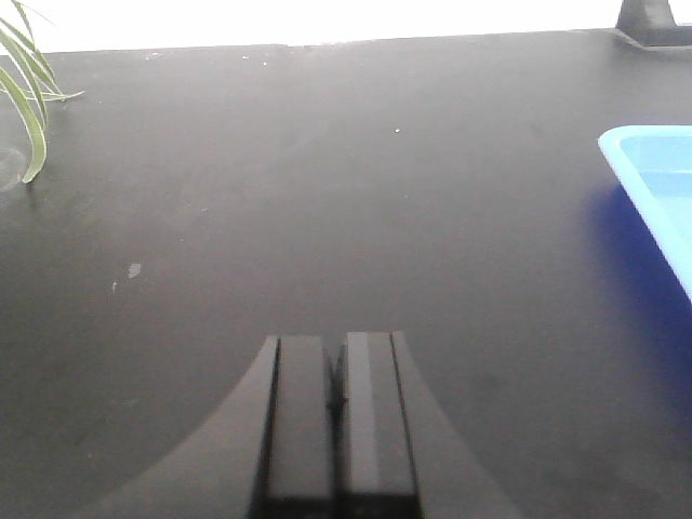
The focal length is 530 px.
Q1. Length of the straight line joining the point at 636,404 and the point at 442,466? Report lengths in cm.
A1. ~23.0 cm

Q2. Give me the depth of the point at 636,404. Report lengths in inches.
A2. ~10.2 in

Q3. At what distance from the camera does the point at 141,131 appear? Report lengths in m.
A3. ~0.537 m

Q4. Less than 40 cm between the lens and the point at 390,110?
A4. nope

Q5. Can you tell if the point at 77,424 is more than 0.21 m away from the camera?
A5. yep

